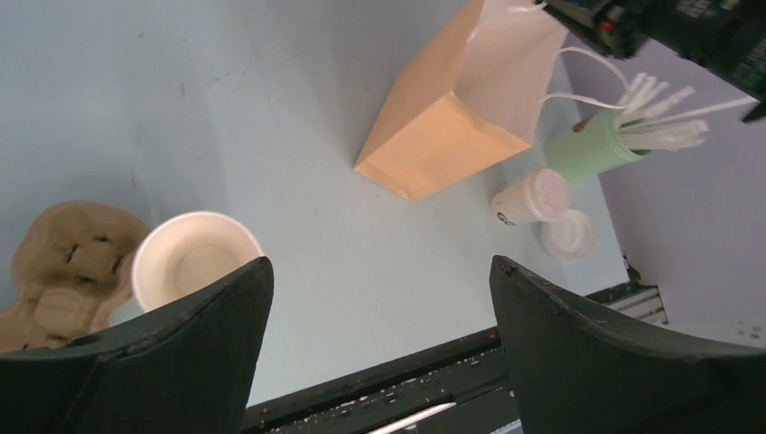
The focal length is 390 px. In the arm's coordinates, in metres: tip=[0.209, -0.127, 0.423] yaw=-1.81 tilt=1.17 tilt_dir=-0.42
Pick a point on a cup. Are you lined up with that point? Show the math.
Cup: pixel (200, 244)
Going straight down, the gripper lands at: (264, 303)
Gap right in the picture ≈ -0.077 m
Gap up in the picture ≈ 0.046 m
Picture right, in the arm's axes = (cos(yaw), sin(yaw)) = (cos(-1.81), sin(-1.81)) = (-0.237, -0.972)
Picture up, in the arm's axes = (-sin(yaw), cos(yaw)) = (0.972, -0.237)
Move = gap right · picture right + gap up · picture up = -0.077 · (-0.237, -0.972) + 0.046 · (0.972, -0.237) = (0.063, 0.064) m
Goal = tip + move = (0.209, -0.127) + (0.063, 0.064) = (0.272, -0.063) m
Distance to move = √(0.063² + 0.064²) = 0.090 m
Lined up (within 0.02 m)? 0.090 ≥ 0.02, so no
